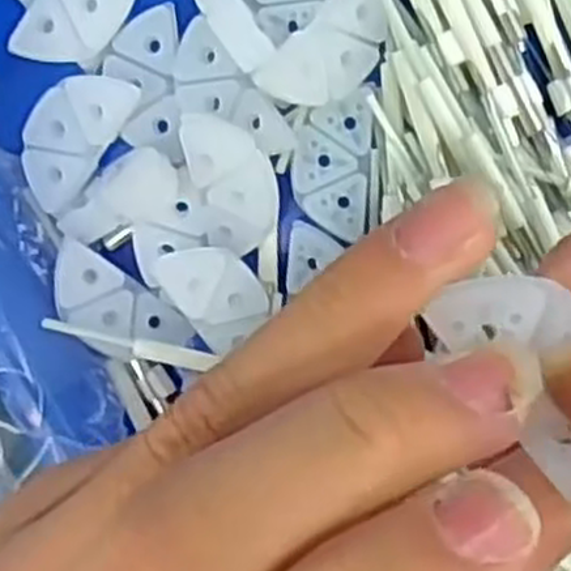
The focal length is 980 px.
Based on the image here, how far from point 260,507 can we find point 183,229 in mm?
142

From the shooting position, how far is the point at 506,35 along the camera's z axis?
232 millimetres

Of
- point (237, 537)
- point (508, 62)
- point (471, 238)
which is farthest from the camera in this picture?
point (508, 62)

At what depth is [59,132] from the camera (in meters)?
0.245

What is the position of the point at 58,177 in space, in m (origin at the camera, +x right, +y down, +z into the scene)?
(-0.056, -0.027, 0.247)

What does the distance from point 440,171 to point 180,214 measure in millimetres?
66

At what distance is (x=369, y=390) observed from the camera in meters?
0.121

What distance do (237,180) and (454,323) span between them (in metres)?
0.110

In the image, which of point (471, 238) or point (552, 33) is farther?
point (552, 33)

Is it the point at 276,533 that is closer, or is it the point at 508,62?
the point at 276,533

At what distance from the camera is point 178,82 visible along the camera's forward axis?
0.246 meters

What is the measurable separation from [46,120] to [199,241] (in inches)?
1.87

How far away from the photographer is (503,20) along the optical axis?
0.764ft

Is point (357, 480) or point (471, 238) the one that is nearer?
point (357, 480)

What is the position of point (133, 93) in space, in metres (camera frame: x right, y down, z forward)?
(-0.037, -0.047, 0.244)

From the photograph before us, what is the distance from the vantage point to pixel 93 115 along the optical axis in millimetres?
242

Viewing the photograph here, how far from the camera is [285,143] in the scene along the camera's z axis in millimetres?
242

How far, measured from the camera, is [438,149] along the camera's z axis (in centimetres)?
23.1

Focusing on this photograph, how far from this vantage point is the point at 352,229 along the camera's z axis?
249 millimetres

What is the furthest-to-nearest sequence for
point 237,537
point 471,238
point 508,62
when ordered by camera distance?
point 508,62 > point 471,238 > point 237,537

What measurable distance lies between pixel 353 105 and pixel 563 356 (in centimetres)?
12.6

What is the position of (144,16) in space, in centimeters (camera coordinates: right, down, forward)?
(-3.5, -6.7, 24.5)

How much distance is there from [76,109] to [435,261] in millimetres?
134
